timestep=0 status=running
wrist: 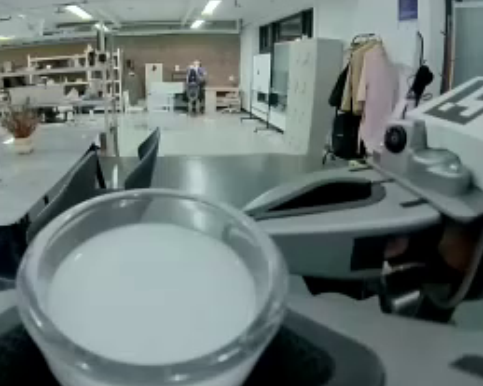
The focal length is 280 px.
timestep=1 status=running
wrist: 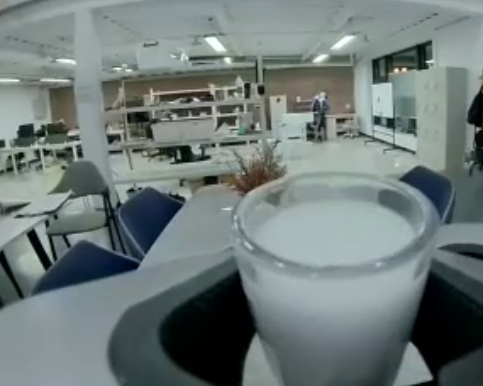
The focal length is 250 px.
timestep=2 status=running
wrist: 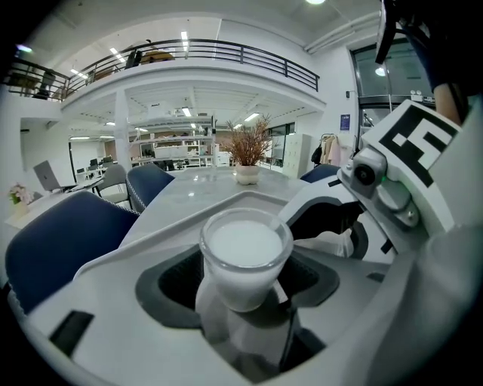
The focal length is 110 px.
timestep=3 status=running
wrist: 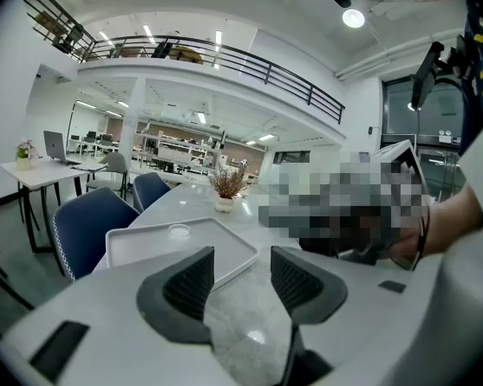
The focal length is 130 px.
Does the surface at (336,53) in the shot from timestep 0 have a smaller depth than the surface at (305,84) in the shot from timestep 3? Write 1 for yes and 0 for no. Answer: 0
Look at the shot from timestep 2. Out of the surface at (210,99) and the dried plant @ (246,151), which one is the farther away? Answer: surface at (210,99)
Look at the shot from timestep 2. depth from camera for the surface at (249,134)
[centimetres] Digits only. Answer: 38
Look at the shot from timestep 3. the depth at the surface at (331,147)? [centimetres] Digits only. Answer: 363
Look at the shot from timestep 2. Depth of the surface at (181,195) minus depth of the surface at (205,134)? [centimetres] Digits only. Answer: -194
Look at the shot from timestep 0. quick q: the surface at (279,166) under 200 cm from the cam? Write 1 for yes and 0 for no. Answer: 0
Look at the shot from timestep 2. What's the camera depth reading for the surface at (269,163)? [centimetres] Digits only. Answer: 557
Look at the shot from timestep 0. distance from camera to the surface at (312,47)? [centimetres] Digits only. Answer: 391
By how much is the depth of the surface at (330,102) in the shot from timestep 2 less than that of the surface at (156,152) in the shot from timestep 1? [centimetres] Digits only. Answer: 516
